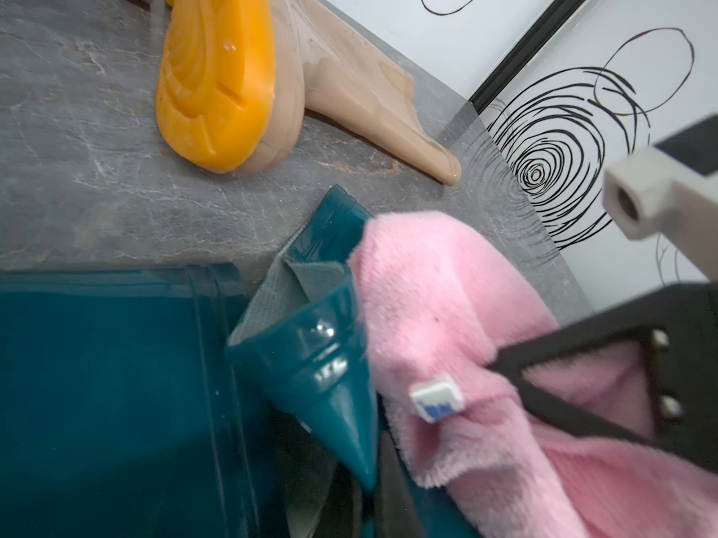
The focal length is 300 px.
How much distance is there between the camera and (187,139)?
0.133 meters

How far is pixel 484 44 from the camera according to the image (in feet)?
1.894

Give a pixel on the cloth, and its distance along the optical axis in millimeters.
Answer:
(435, 299), 131 millimeters

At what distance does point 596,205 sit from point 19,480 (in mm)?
658

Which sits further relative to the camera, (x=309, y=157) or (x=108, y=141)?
(x=309, y=157)

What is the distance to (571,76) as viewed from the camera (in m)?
0.539

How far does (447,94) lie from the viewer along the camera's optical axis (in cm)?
55.0

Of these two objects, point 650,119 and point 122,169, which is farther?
point 650,119

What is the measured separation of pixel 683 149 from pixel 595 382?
104mm

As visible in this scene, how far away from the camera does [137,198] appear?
142 mm

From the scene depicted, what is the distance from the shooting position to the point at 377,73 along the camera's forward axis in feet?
1.076

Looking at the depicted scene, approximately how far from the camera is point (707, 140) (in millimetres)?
124

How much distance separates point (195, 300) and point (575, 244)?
60.2cm

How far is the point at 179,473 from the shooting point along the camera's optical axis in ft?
0.288

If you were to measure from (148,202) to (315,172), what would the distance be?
0.361 feet

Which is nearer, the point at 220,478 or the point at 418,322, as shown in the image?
the point at 220,478

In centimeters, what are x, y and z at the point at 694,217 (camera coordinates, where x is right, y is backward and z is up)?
(14.2, -12.2, 2.1)

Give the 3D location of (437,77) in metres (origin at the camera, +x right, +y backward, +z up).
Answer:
(0.160, -0.606, 0.362)
